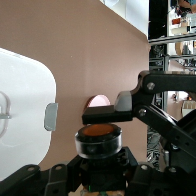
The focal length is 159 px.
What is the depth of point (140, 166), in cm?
11.6
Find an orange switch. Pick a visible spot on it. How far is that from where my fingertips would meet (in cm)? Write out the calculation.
Where the fingertips would meet: at (106, 159), depth ≈ 16.4 cm
Orange switch: at (99, 138), depth ≈ 11.2 cm
Ahead = object depth - fingertip depth = 11.2 - 16.4 = -5.2 cm
Right of the fingertips ≈ -0.2 cm
Down from the fingertips ≈ -3.5 cm
Straight-line distance = √(ahead² + right² + down²) = √((-5.2)² + (-0.2)² + (-3.5)²) = 6.3 cm
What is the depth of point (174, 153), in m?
0.123
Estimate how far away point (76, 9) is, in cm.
61.7
